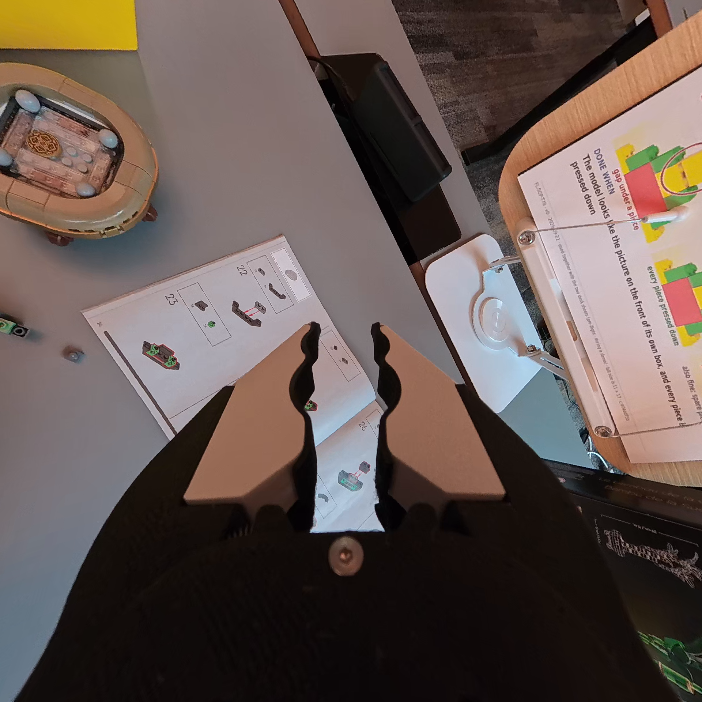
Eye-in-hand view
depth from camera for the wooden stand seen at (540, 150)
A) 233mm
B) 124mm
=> A)
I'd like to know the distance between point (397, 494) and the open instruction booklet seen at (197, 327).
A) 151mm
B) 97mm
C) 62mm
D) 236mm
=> D)
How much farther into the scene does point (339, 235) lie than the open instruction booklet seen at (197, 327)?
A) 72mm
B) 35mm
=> A)
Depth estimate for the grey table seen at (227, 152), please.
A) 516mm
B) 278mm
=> B)
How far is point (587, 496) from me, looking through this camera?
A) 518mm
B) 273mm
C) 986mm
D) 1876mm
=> B)
